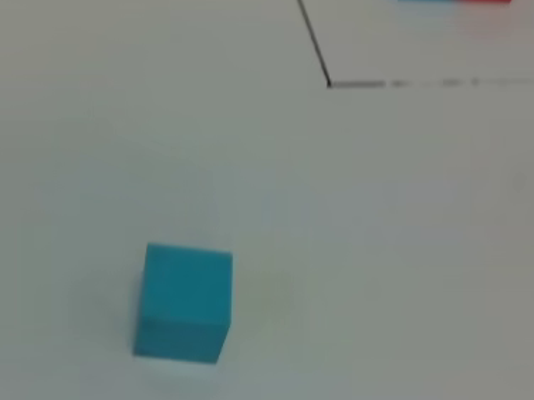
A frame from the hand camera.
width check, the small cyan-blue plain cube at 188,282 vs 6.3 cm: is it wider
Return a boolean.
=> false
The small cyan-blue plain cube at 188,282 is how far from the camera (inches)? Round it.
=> roughly 14 in
